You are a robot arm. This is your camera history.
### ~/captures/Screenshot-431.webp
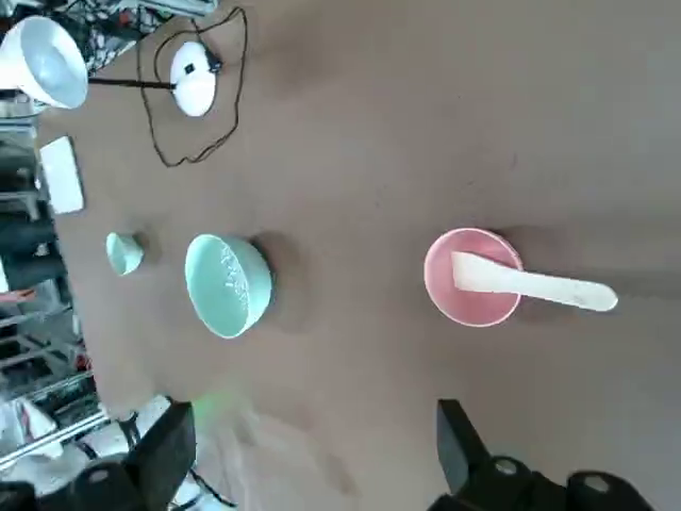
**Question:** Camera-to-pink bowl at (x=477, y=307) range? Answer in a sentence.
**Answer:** The z-distance from the camera to the pink bowl at (x=477, y=307) is 20.2 inches.

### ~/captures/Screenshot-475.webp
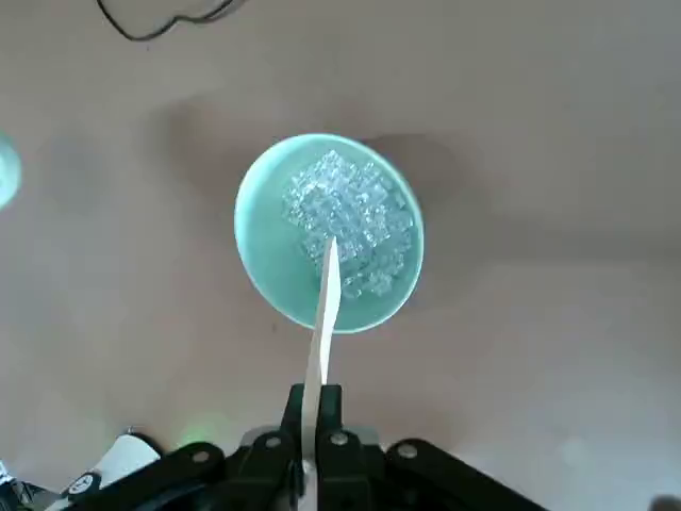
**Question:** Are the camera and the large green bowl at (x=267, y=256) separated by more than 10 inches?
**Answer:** Yes.

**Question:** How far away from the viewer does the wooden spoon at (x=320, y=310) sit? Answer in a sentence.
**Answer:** The wooden spoon at (x=320, y=310) appears at a camera distance of 7.7 inches.

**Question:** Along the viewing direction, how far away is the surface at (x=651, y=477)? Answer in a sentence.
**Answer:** The range from the camera to the surface at (x=651, y=477) is 17.7 inches.

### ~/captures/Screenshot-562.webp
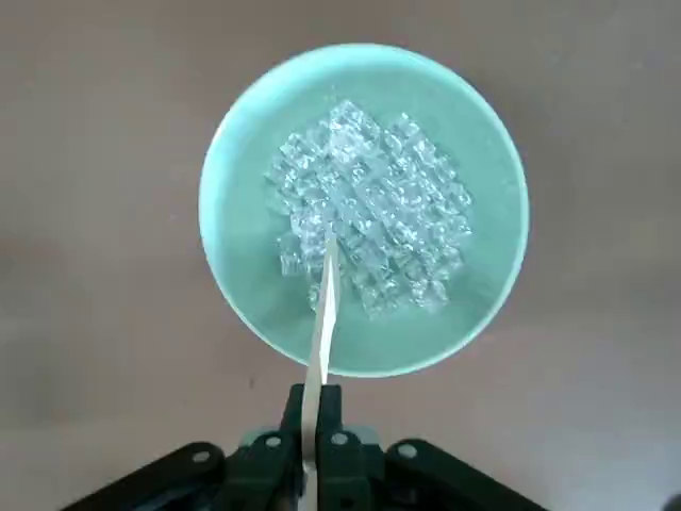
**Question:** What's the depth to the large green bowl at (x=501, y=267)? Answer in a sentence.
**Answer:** From the lens, the large green bowl at (x=501, y=267) is about 9.5 inches away.

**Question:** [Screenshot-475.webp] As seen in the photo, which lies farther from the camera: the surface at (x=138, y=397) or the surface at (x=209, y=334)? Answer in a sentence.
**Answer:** Of the pair the surface at (x=138, y=397) and the surface at (x=209, y=334), the one farther out is the surface at (x=138, y=397).

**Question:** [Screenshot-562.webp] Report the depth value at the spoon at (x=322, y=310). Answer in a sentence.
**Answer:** In camera coordinates, the spoon at (x=322, y=310) has a depth of 7.1 inches.

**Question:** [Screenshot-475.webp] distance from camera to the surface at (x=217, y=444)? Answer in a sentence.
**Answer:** The surface at (x=217, y=444) sits 28.3 inches from the camera.

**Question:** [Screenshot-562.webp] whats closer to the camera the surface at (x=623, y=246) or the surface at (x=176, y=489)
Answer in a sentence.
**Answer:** Between the surface at (x=623, y=246) and the surface at (x=176, y=489), the one more in the foreground is the surface at (x=176, y=489).

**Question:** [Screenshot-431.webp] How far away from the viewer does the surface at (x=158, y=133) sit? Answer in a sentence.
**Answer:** The surface at (x=158, y=133) appears at a camera distance of 38.0 inches.

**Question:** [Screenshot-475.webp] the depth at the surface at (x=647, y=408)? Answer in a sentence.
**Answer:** Measured from the camera, the surface at (x=647, y=408) is 16.8 inches away.

